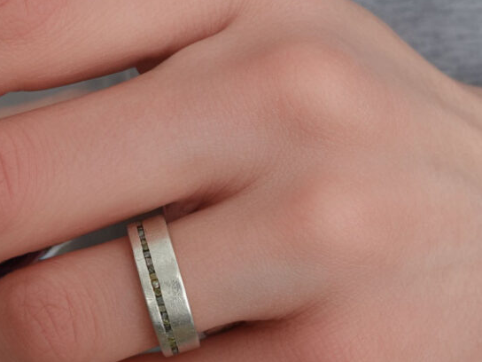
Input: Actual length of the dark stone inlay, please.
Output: 0.022 metres
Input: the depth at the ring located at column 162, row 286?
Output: 0.216 metres
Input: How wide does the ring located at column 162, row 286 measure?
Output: 0.007 metres
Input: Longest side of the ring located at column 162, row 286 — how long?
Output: 0.022 metres
